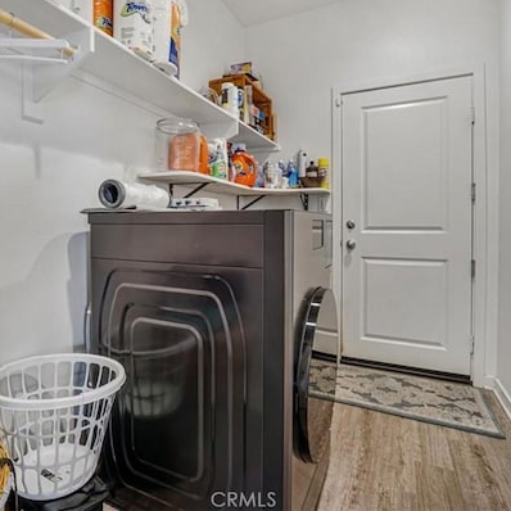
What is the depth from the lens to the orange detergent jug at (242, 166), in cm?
239.6
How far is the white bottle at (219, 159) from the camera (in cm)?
202.1
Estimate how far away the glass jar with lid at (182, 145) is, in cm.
188.7
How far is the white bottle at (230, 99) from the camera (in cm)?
216.6
